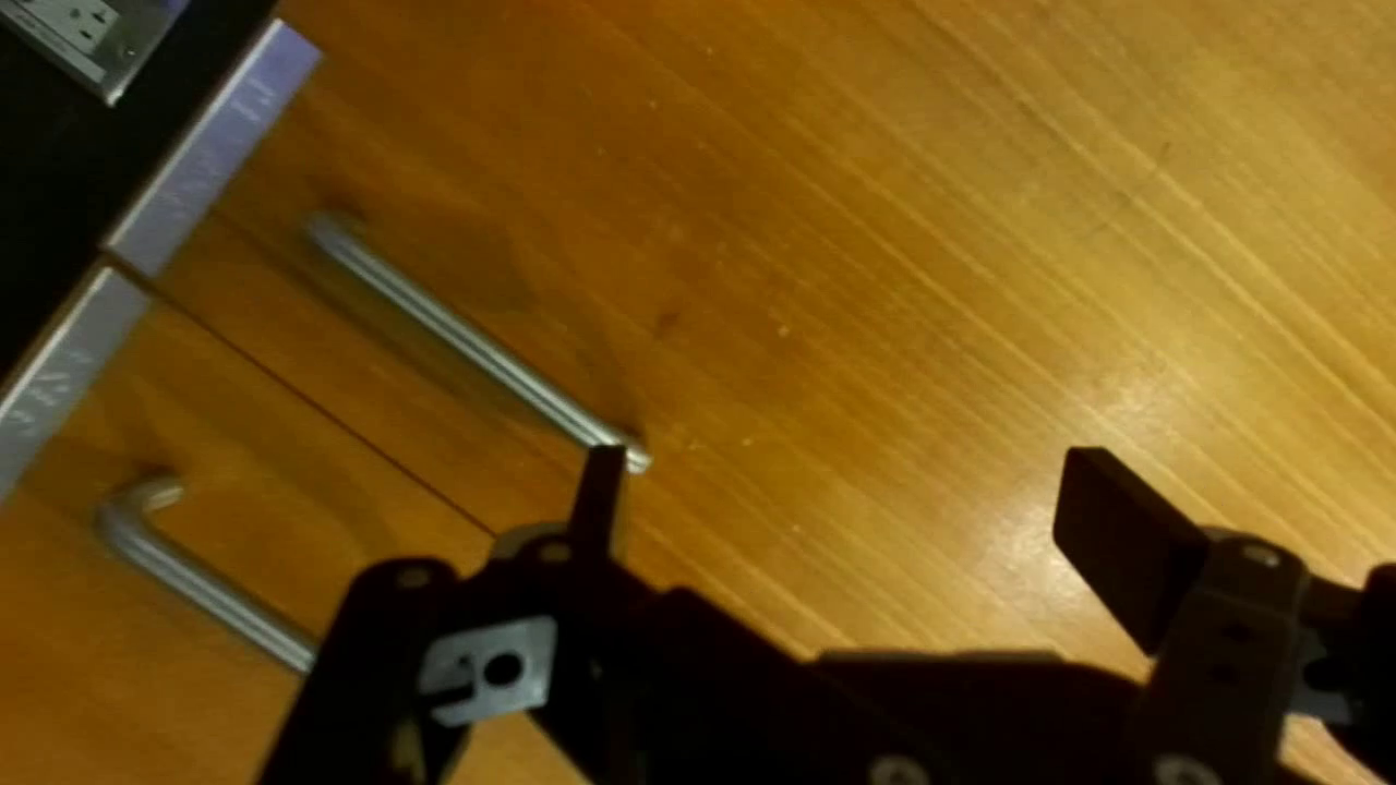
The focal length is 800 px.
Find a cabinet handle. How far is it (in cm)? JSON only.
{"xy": [584, 426], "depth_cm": 22.1}
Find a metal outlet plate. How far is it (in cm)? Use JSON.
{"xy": [99, 36], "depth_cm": 47.5}
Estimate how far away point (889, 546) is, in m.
0.231
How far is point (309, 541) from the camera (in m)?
0.223
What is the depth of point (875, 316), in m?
0.226
